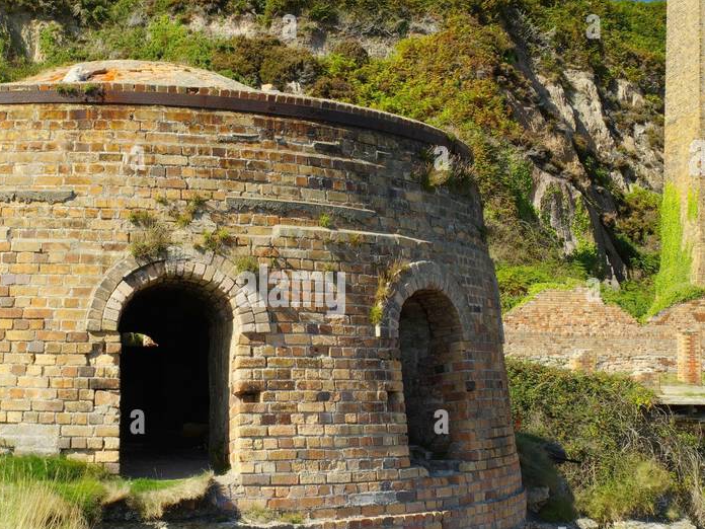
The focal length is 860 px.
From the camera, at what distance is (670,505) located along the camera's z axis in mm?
16949

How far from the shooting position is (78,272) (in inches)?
283

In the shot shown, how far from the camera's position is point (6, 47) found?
114 feet

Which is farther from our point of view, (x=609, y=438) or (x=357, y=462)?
(x=609, y=438)

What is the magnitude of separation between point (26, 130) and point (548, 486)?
28.4 feet

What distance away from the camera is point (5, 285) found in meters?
7.15

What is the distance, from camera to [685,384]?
77.3 ft

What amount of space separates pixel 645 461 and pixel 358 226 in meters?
11.5

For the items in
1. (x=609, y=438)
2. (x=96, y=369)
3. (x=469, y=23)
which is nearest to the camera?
(x=96, y=369)

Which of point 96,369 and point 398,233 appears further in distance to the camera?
point 398,233

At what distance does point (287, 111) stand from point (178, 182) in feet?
4.11

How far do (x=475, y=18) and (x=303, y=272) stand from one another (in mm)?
29217

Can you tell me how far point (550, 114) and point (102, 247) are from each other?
2800 cm

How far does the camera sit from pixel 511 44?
34021 millimetres

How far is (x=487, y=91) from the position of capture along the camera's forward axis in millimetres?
30841

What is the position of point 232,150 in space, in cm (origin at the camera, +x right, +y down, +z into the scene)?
(-109, -103, 782)

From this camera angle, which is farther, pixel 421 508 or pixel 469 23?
pixel 469 23

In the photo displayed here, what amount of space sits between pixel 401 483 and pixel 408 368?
189cm

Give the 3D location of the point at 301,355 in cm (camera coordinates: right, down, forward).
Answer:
(-45, 80, 749)

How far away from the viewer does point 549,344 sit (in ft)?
77.0

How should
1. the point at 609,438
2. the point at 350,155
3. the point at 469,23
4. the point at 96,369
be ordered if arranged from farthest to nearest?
1. the point at 469,23
2. the point at 609,438
3. the point at 350,155
4. the point at 96,369

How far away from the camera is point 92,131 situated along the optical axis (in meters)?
7.55

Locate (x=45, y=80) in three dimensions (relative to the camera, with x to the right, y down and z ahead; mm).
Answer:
(-2946, -1756, 8184)
